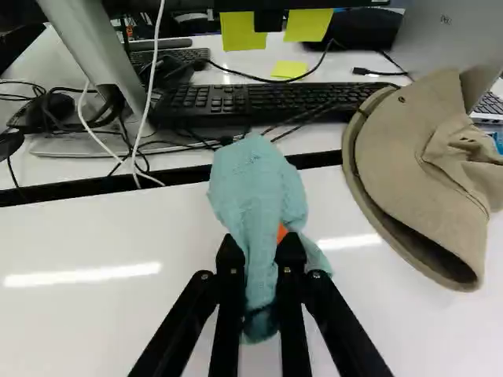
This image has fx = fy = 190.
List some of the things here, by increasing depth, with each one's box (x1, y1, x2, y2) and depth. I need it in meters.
1. silver monitor stand: [31, 0, 179, 157], 0.171 m
2. beige bucket hat: [343, 70, 503, 291], 0.220 m
3. black cable: [42, 86, 123, 132], 0.233 m
4. yellow sticky note: [220, 12, 267, 51], 0.294 m
5. black keyboard: [155, 82, 397, 127], 0.295 m
6. black cable: [261, 82, 366, 142], 0.298 m
7. yellow sticky note: [284, 9, 333, 42], 0.311 m
8. black cable: [352, 67, 409, 76], 0.430 m
9. black keyboard: [130, 48, 210, 72], 0.438 m
10. yellow sticky note: [271, 60, 307, 79], 0.445 m

